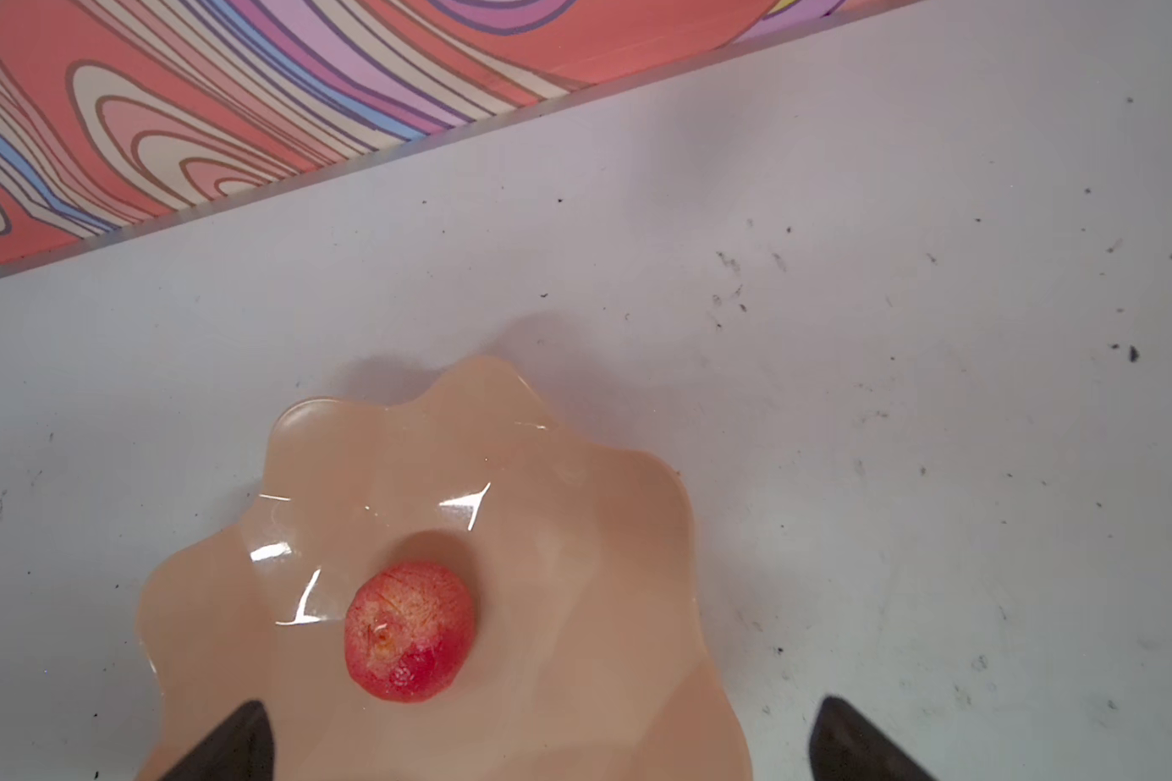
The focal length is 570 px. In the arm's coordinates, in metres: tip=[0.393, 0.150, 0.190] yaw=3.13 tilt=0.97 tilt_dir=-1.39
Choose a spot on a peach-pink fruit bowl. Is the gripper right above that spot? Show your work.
Peach-pink fruit bowl: pixel (545, 779)
Going straight down, the gripper lands at: (627, 723)
Gap right in the picture: about -0.036 m
Gap up in the picture: about -0.018 m
Picture right, in the arm's axes = (cos(yaw), sin(yaw)) = (cos(3.13), sin(3.13)) = (-1.000, 0.012)
Picture up, in the arm's axes = (-sin(yaw), cos(yaw)) = (-0.012, -1.000)
Move = gap right * picture right + gap up * picture up = -0.036 * (-1.000, 0.012) + (-0.018) * (-0.012, -1.000) = (0.036, 0.018) m
New position = tip + move = (0.393, 0.150) + (0.036, 0.018) = (0.429, 0.168) m
Distance to move = sqrt(0.036^2 + 0.018^2) = 0.040 m
Lined up (within 0.02 m)? 0.040 >= 0.02, so no
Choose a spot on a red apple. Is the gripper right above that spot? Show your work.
Red apple: pixel (411, 631)
Going straight down, the gripper lands at: (627, 723)
Gap right in the picture: about -0.083 m
Gap up in the picture: about 0.032 m
Picture right, in the arm's axes = (cos(yaw), sin(yaw)) = (cos(3.13), sin(3.13)) = (-1.000, 0.012)
Picture up, in the arm's axes = (-sin(yaw), cos(yaw)) = (-0.012, -1.000)
Move = gap right * picture right + gap up * picture up = -0.083 * (-1.000, 0.012) + 0.032 * (-0.012, -1.000) = (0.083, -0.033) m
New position = tip + move = (0.393, 0.150) + (0.083, -0.033) = (0.476, 0.117) m
Distance to move = sqrt(0.083^2 + (-0.033)^2) = 0.089 m
Lined up (within 0.02 m)? 0.089 >= 0.02, so no
